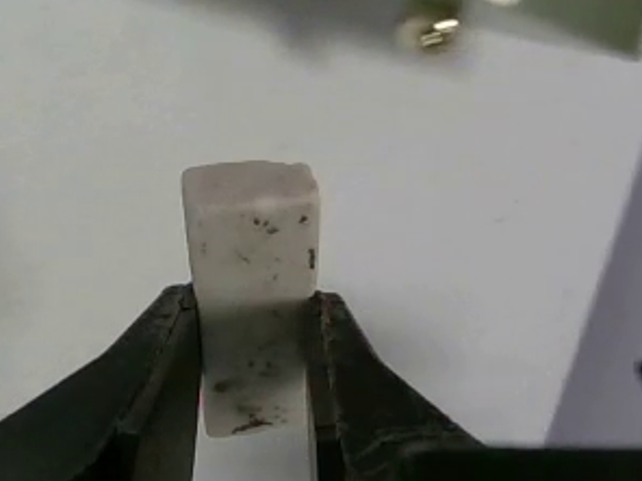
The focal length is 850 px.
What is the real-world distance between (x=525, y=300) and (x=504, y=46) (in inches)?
7.44

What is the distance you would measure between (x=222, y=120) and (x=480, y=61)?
0.598ft

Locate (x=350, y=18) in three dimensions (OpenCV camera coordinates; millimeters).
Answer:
(12, -95, 361)

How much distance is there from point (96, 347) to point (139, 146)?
75 millimetres

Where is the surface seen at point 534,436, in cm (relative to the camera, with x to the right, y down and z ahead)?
(16.2, 14.9, 66.0)

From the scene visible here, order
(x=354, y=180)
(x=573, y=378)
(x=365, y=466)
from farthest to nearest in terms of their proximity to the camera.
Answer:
(x=573, y=378) > (x=354, y=180) > (x=365, y=466)

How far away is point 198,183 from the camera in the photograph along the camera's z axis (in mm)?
135

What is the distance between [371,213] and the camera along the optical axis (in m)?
0.413

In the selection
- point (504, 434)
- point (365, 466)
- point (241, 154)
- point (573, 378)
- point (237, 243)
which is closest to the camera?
point (365, 466)

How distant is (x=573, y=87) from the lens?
0.540 metres

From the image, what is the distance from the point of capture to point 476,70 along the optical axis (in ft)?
1.469

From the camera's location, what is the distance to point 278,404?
0.165m

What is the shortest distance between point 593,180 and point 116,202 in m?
0.407

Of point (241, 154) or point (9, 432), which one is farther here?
point (241, 154)

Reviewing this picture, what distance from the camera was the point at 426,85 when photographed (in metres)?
0.418

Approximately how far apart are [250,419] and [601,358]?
1.908ft

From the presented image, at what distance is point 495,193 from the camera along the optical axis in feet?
1.652

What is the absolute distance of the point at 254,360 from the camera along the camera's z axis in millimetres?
156

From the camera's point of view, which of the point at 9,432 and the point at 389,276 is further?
the point at 389,276

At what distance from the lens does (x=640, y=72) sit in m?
0.617

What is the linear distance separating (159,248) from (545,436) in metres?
0.456

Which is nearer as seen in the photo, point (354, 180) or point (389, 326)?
point (354, 180)

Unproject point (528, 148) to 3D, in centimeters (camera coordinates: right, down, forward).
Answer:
(12.4, -5.6, 51.6)
